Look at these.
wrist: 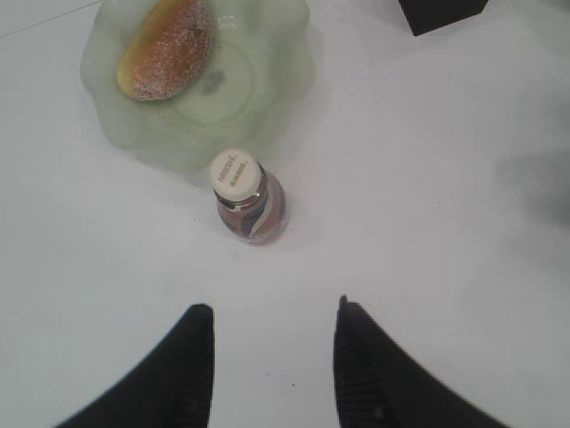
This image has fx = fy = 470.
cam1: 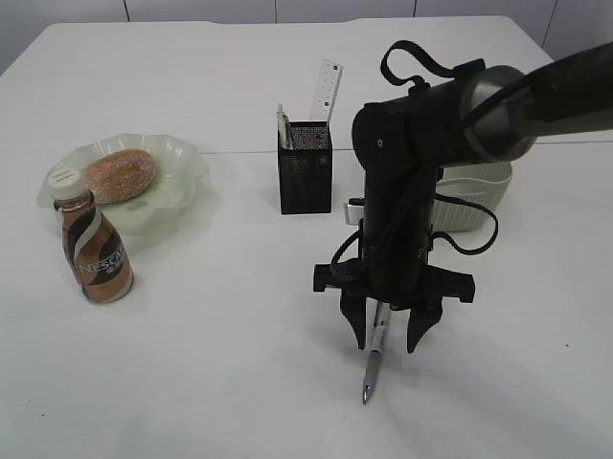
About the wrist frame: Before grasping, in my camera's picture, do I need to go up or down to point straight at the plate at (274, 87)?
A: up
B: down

A

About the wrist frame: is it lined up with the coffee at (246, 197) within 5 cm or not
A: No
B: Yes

B

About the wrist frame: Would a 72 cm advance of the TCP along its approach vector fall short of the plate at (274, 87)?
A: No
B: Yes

A

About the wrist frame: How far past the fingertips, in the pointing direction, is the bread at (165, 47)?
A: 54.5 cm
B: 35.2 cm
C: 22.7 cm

B

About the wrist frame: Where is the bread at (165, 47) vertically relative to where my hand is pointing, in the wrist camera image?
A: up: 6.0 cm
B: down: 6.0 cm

A

